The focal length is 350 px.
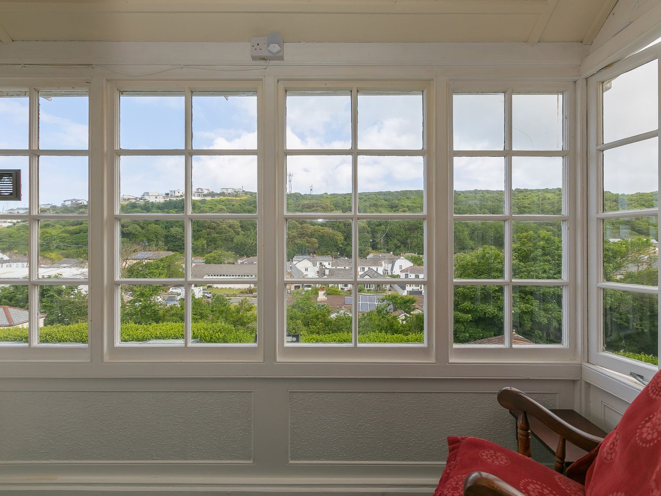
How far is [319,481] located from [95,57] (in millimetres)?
2421

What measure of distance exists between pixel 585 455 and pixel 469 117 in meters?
1.55

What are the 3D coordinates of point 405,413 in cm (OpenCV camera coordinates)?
(38, 84, 180)

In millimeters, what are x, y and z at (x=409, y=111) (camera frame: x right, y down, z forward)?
(423, -731, 1896)

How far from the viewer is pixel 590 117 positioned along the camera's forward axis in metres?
1.78

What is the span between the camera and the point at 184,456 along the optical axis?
181cm

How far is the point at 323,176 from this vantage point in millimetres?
1902

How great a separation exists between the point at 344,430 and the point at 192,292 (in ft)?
3.49

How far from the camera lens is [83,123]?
1904 mm

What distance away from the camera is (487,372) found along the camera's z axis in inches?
70.5

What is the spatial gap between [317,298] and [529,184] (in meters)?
1.28

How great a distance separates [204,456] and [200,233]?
3.77 feet

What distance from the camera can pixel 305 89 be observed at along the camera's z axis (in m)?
1.88

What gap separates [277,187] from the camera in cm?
184

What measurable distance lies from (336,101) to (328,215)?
24.4 inches

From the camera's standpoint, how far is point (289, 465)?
1813 millimetres

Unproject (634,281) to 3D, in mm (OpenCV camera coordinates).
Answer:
(1374, 151, 1602)

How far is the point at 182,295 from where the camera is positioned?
1.90 metres
